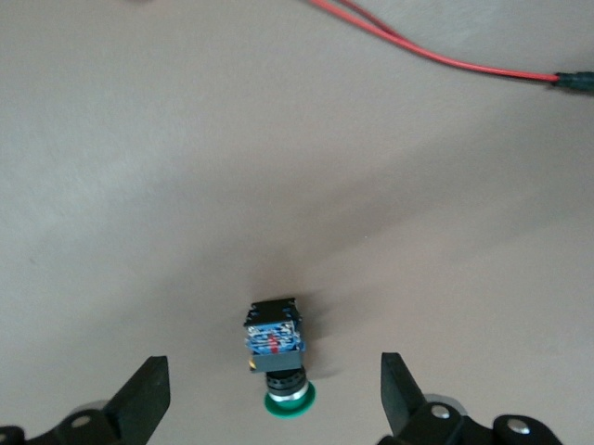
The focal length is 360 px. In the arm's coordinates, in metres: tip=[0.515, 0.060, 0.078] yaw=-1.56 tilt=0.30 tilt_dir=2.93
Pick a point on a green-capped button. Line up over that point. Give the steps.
Green-capped button: pixel (277, 352)
Where the gripper would land: (293, 269)
Offset right in the image ≈ -0.009 m
Offset up in the image ≈ -0.046 m
Image right, in the arm's axes = (cos(yaw), sin(yaw)) = (cos(-1.56), sin(-1.56)) = (0.011, -1.000)
Image up, in the arm's axes = (-sin(yaw), cos(yaw)) = (1.000, 0.011)
Move = offset right * image right + offset up * image up = -0.009 * (0.011, -1.000) + (-0.046) * (1.000, 0.011) = (-0.046, 0.008) m
New position = tip + move = (0.515, 0.060) + (-0.046, 0.008) = (0.469, 0.068) m
Length of the move = sqrt((-0.046)^2 + 0.008^2) = 0.047 m
Already lined up (within 0.02 m)? 0.047 >= 0.02, so no
